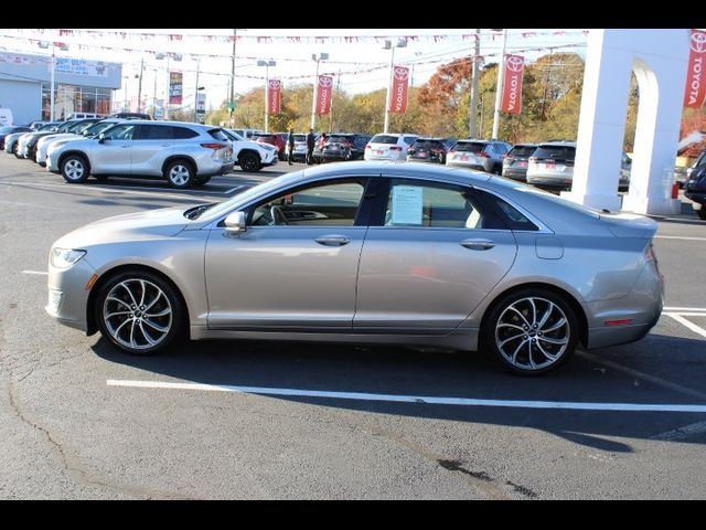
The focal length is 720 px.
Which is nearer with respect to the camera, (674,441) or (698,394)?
(674,441)

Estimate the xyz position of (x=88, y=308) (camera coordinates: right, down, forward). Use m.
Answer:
(-2.01, 0.33, 5.52)

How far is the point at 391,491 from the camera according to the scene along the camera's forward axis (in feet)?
12.0

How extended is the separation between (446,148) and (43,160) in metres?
16.0

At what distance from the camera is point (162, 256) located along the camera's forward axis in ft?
17.6

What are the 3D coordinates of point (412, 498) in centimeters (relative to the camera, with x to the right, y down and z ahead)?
(29, 116, 359)

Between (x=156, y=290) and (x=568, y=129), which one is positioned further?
(x=568, y=129)

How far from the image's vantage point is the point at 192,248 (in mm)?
5359

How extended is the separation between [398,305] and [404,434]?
119 cm

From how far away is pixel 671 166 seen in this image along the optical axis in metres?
18.3

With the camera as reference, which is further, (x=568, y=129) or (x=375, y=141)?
(x=568, y=129)

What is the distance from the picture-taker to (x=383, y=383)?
17.2 feet

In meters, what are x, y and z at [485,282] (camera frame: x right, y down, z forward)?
(0.97, 0.12, 5.29)

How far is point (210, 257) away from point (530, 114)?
58.1 metres

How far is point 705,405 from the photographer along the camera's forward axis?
502cm

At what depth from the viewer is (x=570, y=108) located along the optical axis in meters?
53.6

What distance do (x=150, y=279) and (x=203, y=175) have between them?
13.8 metres

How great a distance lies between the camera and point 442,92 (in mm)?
68500

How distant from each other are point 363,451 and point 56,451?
5.57ft

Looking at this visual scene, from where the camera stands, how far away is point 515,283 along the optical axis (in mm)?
5289

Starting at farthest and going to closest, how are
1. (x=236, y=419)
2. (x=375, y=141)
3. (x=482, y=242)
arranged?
(x=375, y=141) > (x=482, y=242) > (x=236, y=419)

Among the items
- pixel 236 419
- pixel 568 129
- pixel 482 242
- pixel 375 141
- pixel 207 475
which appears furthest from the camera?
pixel 568 129

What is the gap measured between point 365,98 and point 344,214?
249ft
